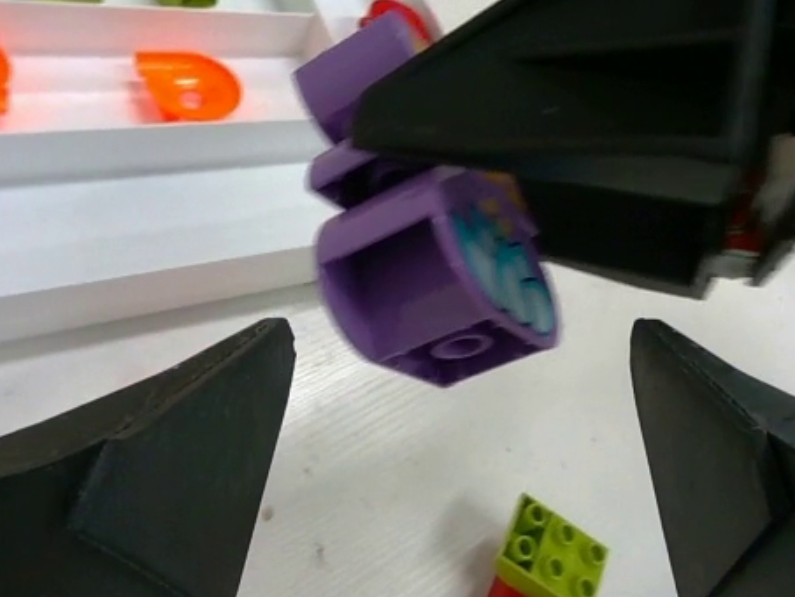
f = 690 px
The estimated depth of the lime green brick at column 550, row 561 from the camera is 28.4 cm.
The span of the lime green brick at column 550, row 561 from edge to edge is 4.5 cm.
